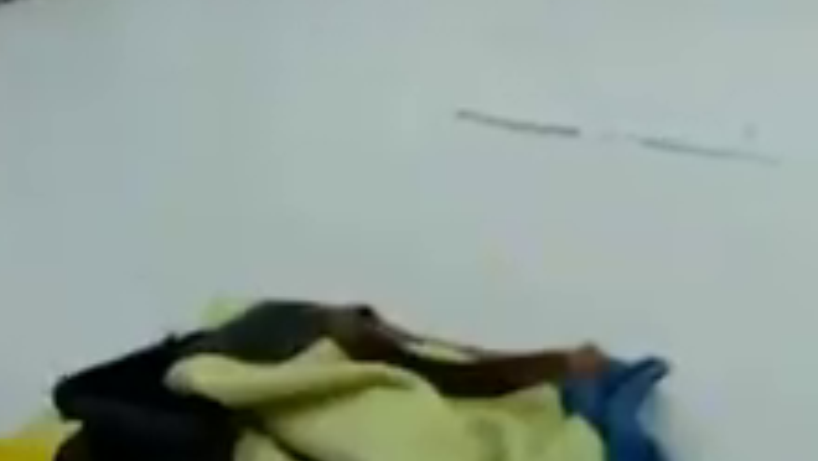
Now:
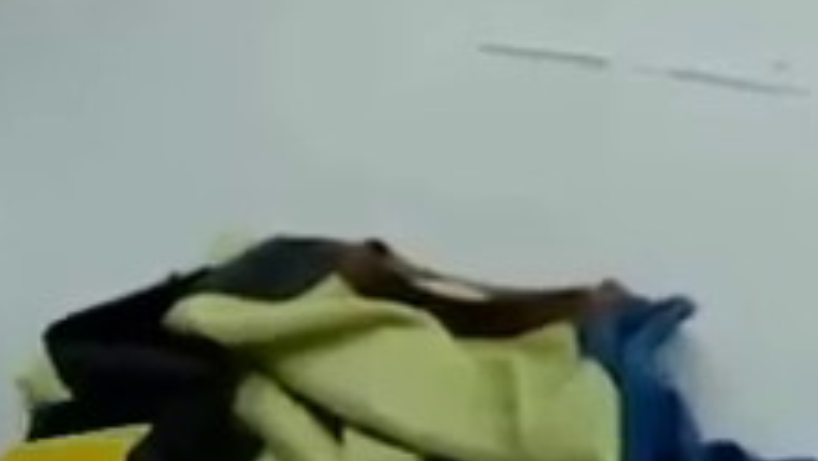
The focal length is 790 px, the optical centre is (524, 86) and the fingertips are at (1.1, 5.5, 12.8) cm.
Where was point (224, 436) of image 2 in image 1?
out of view
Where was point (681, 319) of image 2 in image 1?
[657, 379]
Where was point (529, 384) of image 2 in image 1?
[517, 440]
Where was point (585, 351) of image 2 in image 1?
[569, 409]
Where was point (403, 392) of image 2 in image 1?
[396, 448]
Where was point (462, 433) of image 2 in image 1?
out of view
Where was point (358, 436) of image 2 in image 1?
out of view
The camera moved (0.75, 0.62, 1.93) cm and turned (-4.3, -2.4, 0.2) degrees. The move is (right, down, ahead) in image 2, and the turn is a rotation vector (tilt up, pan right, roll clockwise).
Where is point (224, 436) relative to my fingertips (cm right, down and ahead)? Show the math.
In image 1: out of view, so can't triangulate
Estimated depth: about 27.3 cm
Right of the camera: about -11.8 cm
Down from the camera: about 13.8 cm
Offset = (right, down, depth) - fingertips = (-11.8, 13.8, 27.3) - (1.1, 5.5, 12.8) = (-12.9, 8.3, 14.5) cm
Between the fingers? no
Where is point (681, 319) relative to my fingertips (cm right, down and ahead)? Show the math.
In image 1: (657, 379)
Lens distortion: too large to triangulate
Estimated depth: about 30.0 cm
Right of the camera: about 6.2 cm
Down from the camera: about 9.3 cm
Offset = (right, down, depth) - fingertips = (6.2, 9.3, 30.0) - (1.1, 5.5, 12.8) = (5.1, 3.8, 17.2) cm
Between the fingers? no
